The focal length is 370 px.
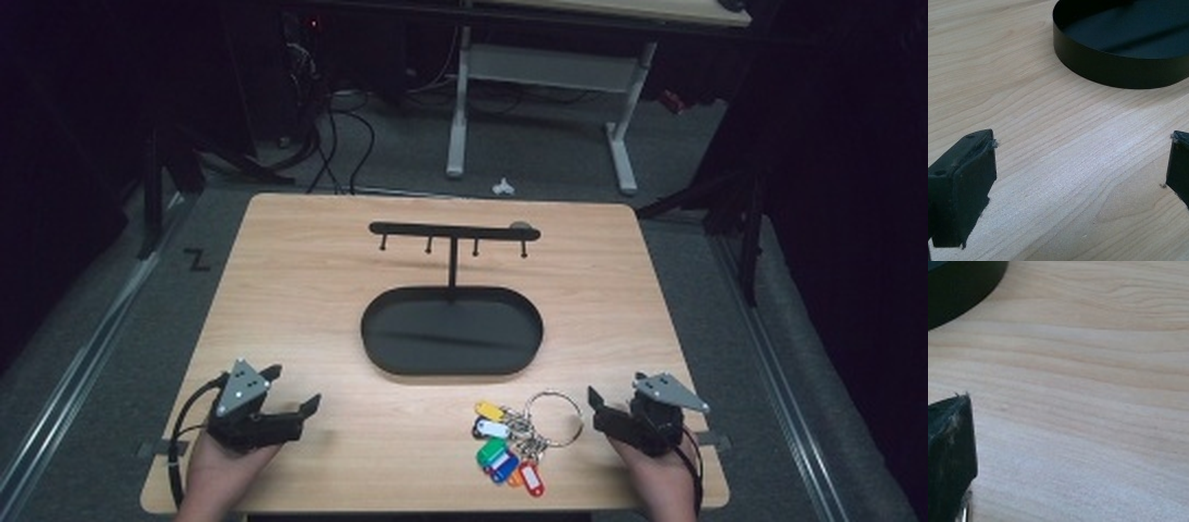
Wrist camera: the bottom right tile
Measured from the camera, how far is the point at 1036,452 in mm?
146

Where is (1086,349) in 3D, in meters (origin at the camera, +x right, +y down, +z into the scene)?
(0.014, -0.020, 0.181)

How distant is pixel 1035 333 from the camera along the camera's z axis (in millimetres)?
189

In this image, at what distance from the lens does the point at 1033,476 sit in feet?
0.456

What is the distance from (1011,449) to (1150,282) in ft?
0.434

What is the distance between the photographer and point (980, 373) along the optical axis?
0.571ft

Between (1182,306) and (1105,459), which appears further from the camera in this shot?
(1182,306)

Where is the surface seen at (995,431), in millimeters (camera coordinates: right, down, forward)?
(-25, 16, 153)

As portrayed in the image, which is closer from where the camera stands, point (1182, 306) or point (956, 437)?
point (956, 437)

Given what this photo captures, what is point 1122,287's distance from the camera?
214 millimetres

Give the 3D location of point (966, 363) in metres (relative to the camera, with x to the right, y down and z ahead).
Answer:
(-0.042, -0.013, 0.178)

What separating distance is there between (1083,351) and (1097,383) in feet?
0.071

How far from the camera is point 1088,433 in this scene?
0.492 feet

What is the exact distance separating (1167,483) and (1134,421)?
0.097 feet

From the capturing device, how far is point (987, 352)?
18.2 cm

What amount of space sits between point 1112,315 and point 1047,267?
0.190ft

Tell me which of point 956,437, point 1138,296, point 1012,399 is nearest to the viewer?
point 956,437

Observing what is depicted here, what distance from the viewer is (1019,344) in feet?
0.606

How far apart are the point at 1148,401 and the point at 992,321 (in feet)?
0.297

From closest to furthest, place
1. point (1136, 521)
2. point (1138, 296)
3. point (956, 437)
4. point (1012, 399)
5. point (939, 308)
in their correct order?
point (956, 437) → point (1136, 521) → point (1012, 399) → point (939, 308) → point (1138, 296)

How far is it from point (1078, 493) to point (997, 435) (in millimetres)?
41

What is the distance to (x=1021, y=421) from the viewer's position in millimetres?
155

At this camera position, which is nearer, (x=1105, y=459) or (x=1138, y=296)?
(x=1105, y=459)
